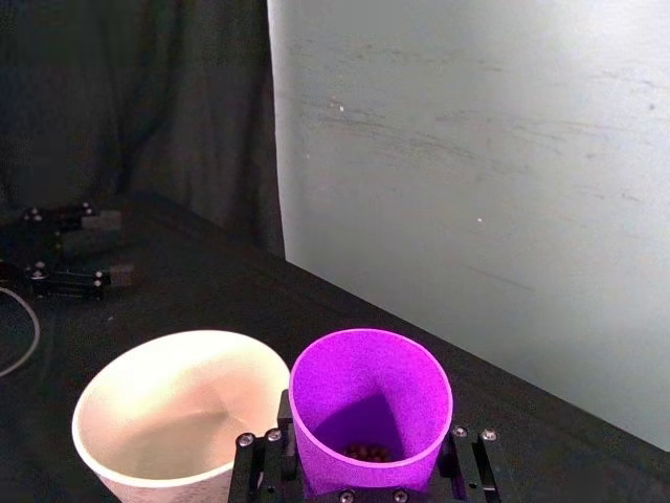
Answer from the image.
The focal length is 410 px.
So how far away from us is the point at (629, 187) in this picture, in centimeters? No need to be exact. 55 centimeters
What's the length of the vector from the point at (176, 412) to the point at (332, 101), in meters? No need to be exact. 0.68 meters
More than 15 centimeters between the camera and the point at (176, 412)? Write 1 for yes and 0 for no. 1
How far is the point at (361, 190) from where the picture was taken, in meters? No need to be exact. 0.85 meters
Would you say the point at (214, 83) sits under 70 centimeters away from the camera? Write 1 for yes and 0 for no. 0
